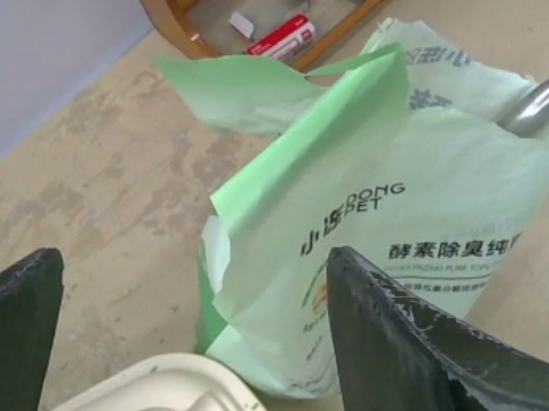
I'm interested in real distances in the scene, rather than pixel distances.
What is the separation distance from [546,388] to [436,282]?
286mm

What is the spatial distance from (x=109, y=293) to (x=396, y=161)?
34.6 cm

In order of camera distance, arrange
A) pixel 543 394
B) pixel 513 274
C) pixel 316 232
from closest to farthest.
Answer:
1. pixel 543 394
2. pixel 316 232
3. pixel 513 274

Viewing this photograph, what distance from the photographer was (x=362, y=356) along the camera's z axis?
117 millimetres

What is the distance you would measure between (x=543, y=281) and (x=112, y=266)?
1.183 ft

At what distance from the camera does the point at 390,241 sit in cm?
33.0

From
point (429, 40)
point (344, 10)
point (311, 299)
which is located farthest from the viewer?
point (344, 10)

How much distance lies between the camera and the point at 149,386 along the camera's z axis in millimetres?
408

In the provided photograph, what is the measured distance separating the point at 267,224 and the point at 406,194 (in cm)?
9.1

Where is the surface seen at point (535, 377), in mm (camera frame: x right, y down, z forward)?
(31, 21, 78)

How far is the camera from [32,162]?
0.635 meters

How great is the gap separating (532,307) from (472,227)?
184 millimetres

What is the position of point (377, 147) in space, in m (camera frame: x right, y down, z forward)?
(0.046, -0.027, 0.280)

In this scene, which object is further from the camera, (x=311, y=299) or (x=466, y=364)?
(x=311, y=299)

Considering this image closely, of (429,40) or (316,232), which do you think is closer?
(316,232)

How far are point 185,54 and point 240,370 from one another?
360mm

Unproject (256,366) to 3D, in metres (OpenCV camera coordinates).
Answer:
(-0.013, 0.105, 0.411)

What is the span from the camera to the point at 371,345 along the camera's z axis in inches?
4.34

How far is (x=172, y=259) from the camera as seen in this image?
1.819ft

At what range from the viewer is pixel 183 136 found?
607 mm

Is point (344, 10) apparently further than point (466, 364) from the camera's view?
Yes

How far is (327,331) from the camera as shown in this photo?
36.0 cm

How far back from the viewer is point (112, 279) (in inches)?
21.97
